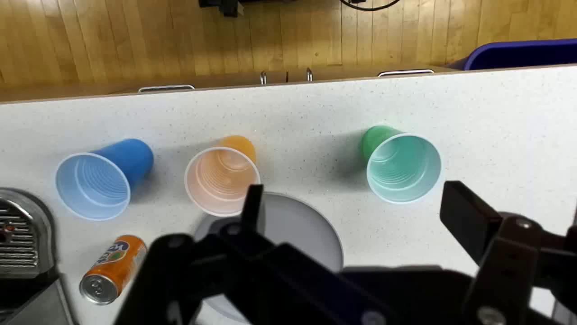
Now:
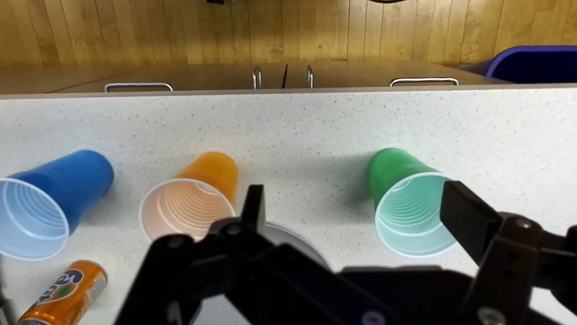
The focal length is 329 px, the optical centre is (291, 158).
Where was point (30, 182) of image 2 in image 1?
[100, 155]
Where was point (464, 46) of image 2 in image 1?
[448, 48]
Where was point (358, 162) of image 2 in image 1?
[353, 139]
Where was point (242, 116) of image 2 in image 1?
[257, 104]
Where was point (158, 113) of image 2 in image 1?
[190, 105]
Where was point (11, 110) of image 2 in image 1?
[72, 109]
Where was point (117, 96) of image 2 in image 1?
[156, 93]
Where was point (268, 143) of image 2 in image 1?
[279, 126]
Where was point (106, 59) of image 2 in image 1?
[120, 75]
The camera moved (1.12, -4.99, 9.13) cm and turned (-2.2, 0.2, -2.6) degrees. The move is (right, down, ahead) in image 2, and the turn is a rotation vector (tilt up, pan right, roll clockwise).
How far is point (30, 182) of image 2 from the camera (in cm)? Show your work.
Match in image 1: (100, 155)
Lens distortion: small
Without the rotation = (100, 155) rotated by (2.2, -0.2, 2.6) degrees = (99, 134)
Parallax in x = 99 - 30 = 69 px
Pixels from centre = 99 - 291 = -192 px
Depth = (focal length * move right - pixels from centre * move ahead) / parallax = (329 * 1.12 - (-192) * 9.13) / 69 = (368.48 - (-1752.96)) / 69 = 2121.44 / 69 = 30.7 cm
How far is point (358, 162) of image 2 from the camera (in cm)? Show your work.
Match in image 1: (353, 139)
Lens distortion: small
Without the rotation = (353, 139) rotated by (2.2, -0.2, 2.6) degrees = (353, 129)
Parallax in y = 129 - 162 = -33 px
Pixels from centre = 129 - 158 = -29 px
Depth = (focal length * move down - pixels from centre * move ahead) / parallax = (329 * (-4.99) - (-29) * 9.13) / (-33) = (-1641.71 - (-264.77)) / (-33) = -1376.94 / (-33) = 41.7 cm
